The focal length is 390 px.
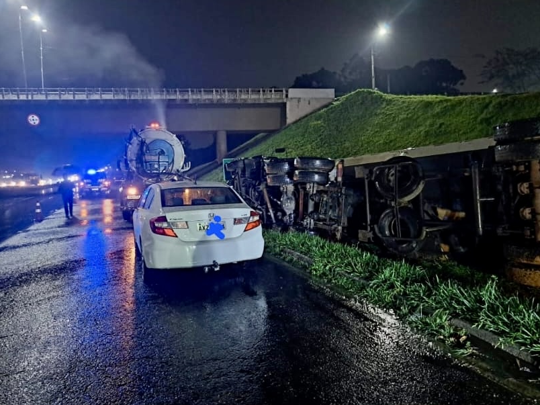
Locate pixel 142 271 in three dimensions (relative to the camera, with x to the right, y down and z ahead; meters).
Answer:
(-2.24, 1.22, 6.91)

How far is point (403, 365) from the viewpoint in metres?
3.40

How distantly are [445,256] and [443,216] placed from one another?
0.66m

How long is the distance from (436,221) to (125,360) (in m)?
4.84

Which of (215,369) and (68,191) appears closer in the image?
(215,369)

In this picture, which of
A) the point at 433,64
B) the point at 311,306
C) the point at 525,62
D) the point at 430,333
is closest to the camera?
the point at 430,333

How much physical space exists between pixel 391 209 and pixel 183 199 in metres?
3.57

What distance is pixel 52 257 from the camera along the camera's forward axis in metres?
8.50

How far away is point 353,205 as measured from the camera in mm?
7974

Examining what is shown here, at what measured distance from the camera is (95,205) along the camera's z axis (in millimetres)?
23065

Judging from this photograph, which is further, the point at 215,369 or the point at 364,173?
the point at 364,173

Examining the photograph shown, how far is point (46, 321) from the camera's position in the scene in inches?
185

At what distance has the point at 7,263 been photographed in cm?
796

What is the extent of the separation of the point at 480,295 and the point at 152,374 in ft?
11.3

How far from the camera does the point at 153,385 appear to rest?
3135 millimetres

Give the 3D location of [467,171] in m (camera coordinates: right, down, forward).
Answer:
(2.87, -0.45, 5.69)

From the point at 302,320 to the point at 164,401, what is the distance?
1.97 meters

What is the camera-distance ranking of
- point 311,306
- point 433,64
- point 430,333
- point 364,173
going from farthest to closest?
point 433,64
point 364,173
point 311,306
point 430,333

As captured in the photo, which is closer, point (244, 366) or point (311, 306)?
point (244, 366)

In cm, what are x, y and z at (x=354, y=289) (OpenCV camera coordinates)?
(117, 120, 537)

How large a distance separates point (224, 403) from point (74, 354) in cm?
179

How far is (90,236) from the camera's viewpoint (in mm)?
11353

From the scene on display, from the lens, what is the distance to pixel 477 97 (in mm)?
20059
